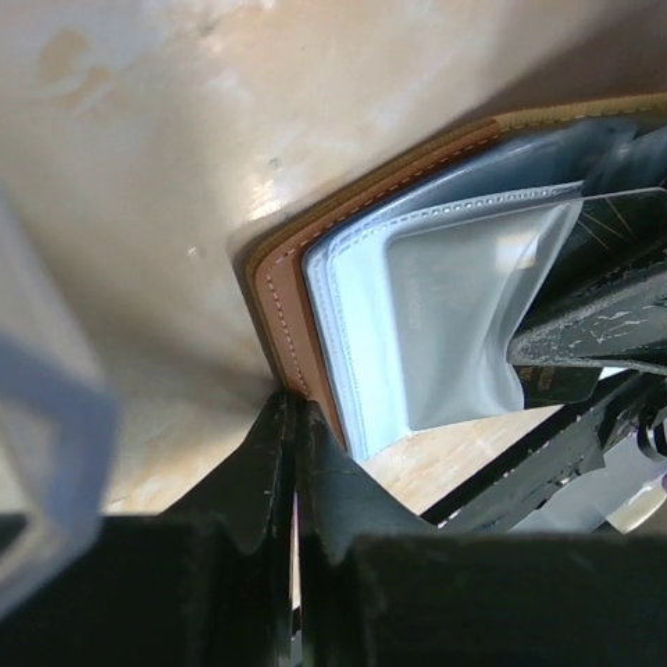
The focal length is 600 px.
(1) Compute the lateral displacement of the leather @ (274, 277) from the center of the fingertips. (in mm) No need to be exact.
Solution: 4 millimetres to the left
